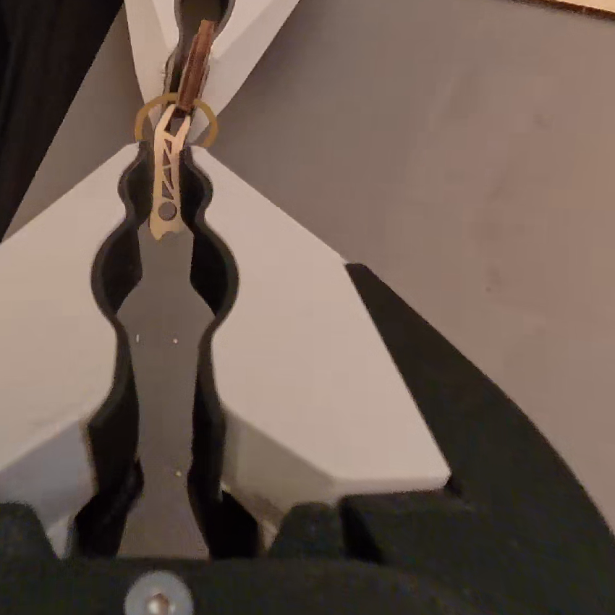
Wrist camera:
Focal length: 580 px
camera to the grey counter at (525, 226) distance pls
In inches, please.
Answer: About 8.0 inches from the camera.
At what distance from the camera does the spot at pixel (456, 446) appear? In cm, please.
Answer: It's roughly 7.7 centimeters from the lens.
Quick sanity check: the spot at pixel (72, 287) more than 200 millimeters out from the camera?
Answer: no
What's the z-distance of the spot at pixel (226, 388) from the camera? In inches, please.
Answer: Somewhere near 3.0 inches.
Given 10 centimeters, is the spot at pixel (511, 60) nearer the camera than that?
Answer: no
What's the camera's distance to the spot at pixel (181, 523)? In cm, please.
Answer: 21.2 centimeters.
